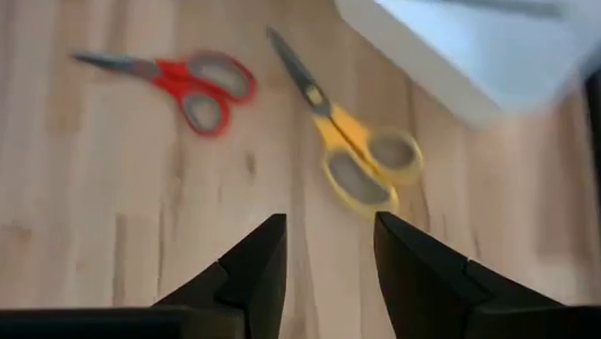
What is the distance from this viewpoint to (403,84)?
1.057 ft

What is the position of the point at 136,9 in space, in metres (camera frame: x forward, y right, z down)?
(0.373, -0.164, -0.160)

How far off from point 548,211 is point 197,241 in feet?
0.956

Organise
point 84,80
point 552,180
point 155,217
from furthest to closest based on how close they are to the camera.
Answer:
point 84,80, point 155,217, point 552,180

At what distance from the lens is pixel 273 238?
0.086 meters

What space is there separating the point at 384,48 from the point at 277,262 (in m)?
0.273

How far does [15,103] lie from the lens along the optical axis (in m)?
0.378

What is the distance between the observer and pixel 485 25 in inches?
12.48

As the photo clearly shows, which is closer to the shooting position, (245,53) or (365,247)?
(365,247)

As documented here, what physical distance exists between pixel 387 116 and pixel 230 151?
0.465 feet

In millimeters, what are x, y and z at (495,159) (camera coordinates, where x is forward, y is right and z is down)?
(302, 159, -8)

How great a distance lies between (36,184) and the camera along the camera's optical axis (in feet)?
1.187

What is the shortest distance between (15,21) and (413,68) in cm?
41.0

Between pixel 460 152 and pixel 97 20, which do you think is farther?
pixel 97 20

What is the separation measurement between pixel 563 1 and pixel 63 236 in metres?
0.487

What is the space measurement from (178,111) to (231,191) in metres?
0.093

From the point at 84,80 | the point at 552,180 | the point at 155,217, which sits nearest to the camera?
the point at 552,180

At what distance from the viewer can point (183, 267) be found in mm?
330

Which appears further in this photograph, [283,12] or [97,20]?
[97,20]

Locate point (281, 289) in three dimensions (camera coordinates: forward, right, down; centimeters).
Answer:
(9.1, -0.5, 2.9)

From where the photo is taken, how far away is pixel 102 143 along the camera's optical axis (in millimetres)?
358

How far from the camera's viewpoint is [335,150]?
0.317 m

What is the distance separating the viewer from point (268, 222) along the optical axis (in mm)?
98
